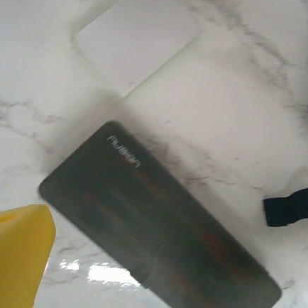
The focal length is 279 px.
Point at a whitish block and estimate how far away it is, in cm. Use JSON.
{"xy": [137, 34], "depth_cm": 19.8}
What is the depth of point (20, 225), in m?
0.078
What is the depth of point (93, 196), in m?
0.183
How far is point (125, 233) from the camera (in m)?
0.189
